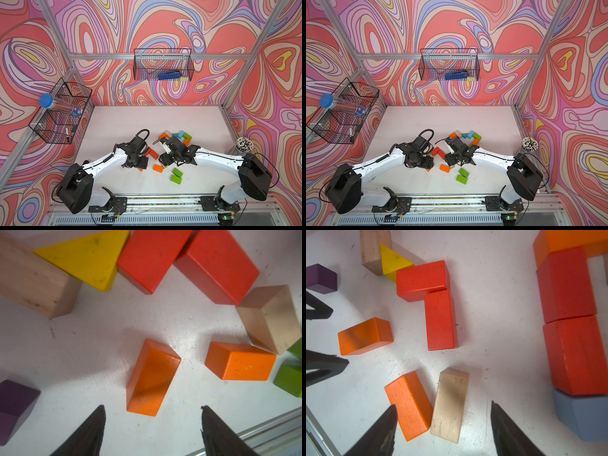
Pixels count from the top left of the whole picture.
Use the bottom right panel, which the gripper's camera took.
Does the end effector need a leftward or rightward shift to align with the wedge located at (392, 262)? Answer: I'd say left.
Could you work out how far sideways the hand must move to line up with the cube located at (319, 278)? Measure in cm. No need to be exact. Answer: Approximately 19 cm to the left.
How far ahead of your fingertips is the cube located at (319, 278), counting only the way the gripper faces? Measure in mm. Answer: 149 mm.
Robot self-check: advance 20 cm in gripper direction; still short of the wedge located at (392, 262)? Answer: no
